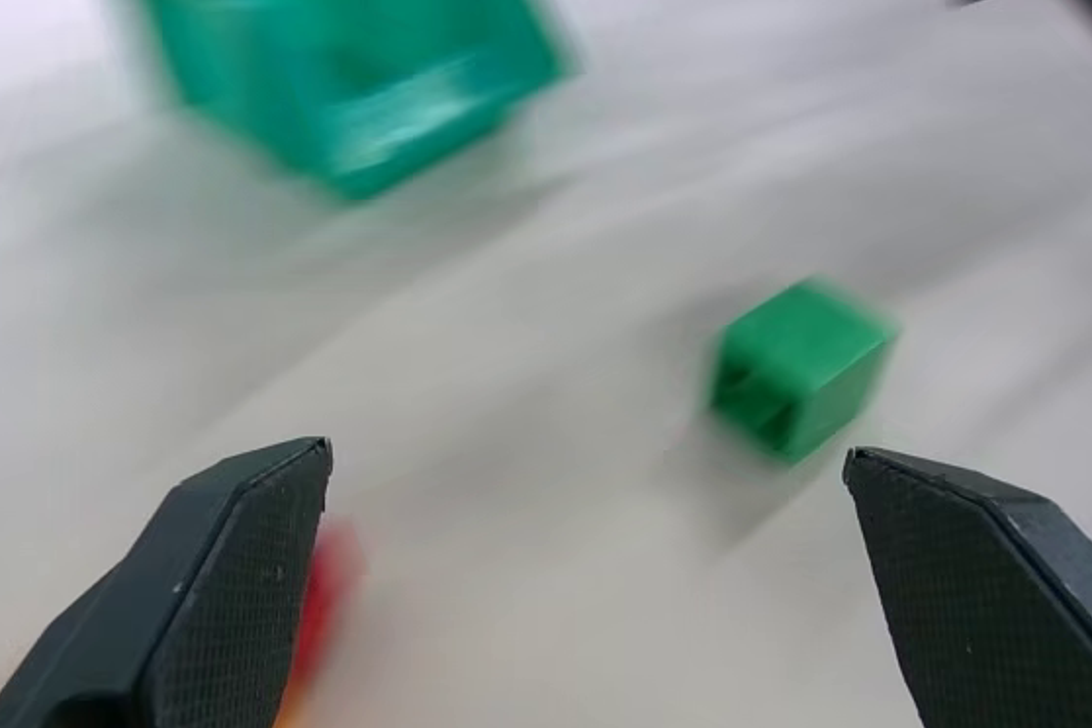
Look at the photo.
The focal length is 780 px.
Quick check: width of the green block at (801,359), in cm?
4.3 cm
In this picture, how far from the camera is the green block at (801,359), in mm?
202 mm
